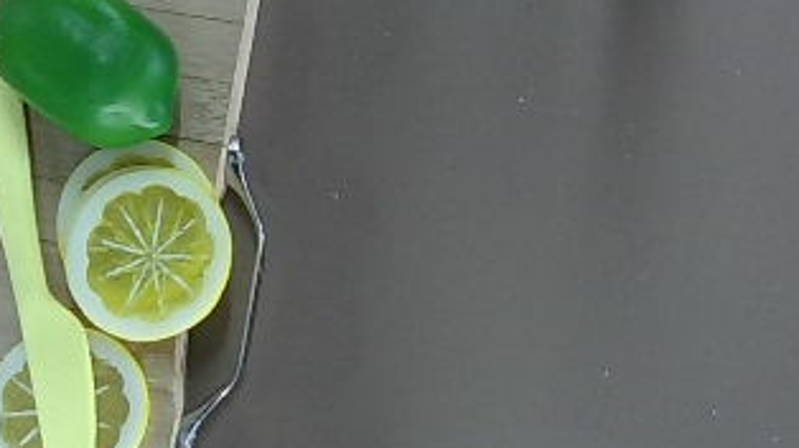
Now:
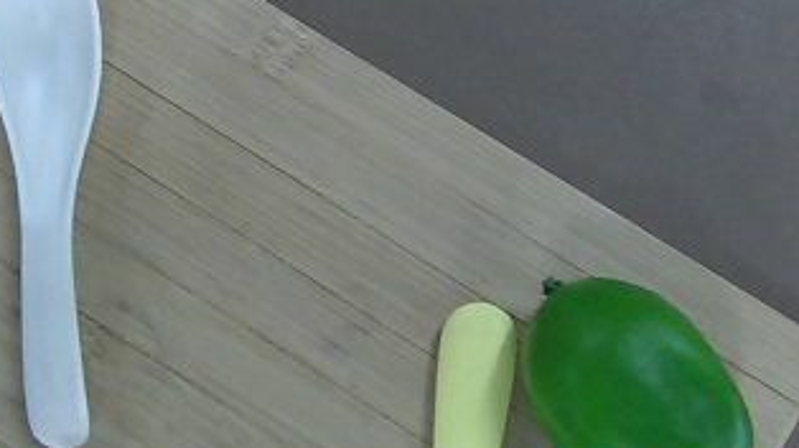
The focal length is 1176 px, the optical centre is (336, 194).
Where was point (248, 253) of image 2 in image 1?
out of view
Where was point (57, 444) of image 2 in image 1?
out of view
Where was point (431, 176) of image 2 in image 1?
out of view
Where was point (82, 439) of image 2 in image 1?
out of view
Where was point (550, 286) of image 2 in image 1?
out of view
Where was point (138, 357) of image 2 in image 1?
out of view
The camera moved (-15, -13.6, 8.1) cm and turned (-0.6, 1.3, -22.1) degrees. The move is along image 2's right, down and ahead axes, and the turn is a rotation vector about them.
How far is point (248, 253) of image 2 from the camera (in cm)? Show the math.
In image 1: out of view, so can't triangulate
Estimated depth ~ 34.9 cm
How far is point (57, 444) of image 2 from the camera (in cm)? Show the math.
In image 1: out of view, so can't triangulate
Estimated depth ~ 34.0 cm
